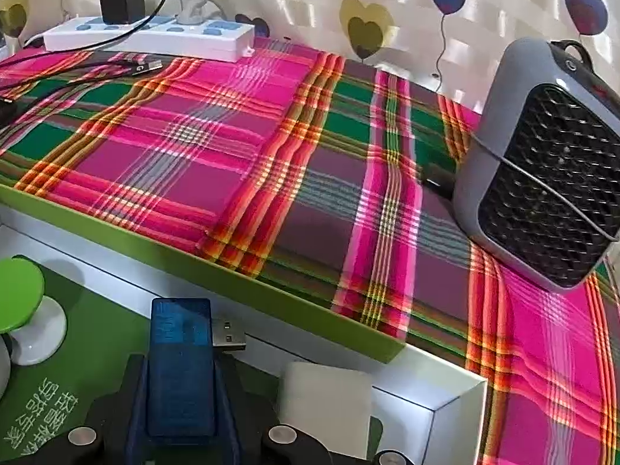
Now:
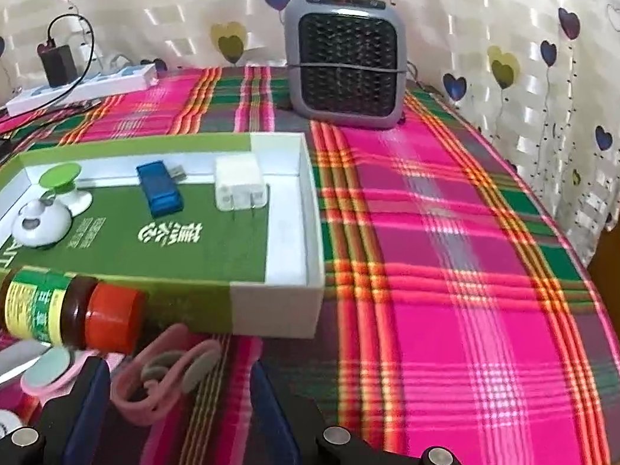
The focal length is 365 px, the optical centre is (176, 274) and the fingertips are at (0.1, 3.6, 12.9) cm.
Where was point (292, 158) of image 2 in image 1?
[441, 395]
